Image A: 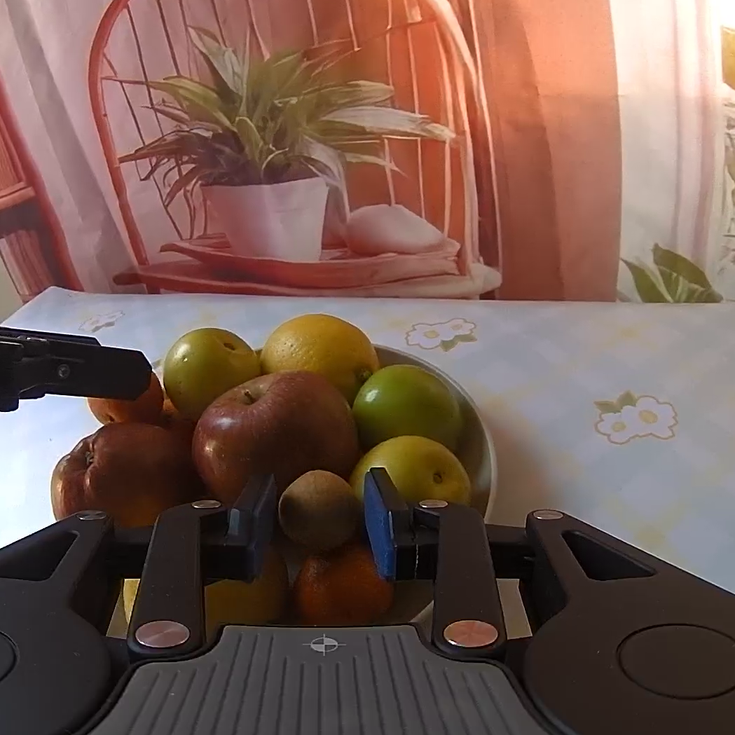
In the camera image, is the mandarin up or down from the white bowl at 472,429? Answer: Down
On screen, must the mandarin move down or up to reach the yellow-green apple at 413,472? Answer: Up
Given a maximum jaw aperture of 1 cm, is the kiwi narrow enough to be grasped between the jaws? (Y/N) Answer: N
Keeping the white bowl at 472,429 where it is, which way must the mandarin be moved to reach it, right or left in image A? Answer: Right
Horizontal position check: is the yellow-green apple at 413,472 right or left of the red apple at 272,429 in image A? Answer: Right
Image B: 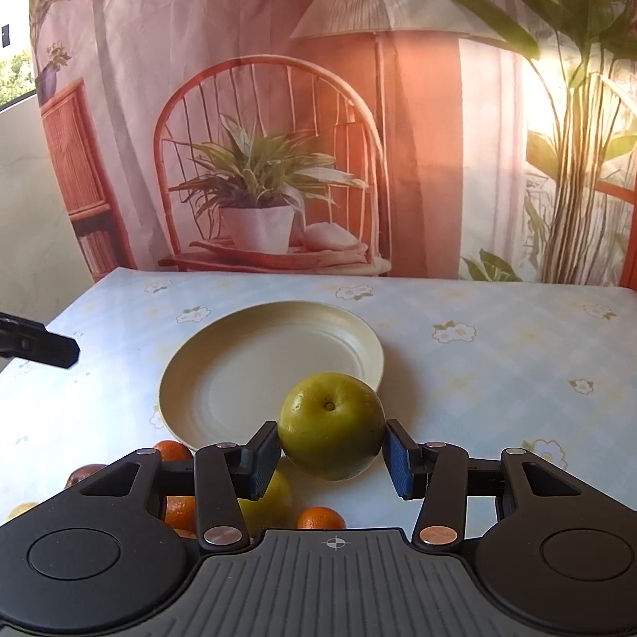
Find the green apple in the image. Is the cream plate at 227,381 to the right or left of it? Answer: Left
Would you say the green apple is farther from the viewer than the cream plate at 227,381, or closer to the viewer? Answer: Closer
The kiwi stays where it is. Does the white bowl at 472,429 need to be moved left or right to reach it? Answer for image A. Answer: Left
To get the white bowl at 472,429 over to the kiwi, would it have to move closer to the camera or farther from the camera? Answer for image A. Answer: Closer
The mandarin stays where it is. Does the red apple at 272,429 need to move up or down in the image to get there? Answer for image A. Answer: Down
